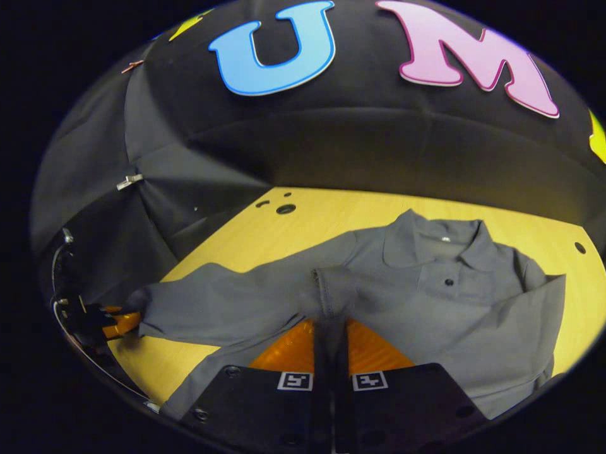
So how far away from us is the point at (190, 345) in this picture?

~22.2 centimeters.

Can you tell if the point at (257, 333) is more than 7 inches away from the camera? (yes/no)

Yes.

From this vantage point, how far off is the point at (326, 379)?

~6.2 centimeters.

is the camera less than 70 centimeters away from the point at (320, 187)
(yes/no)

Yes.

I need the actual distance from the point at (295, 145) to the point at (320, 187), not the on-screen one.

~16.4 centimeters.

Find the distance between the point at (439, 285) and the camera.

~24.0 centimeters.

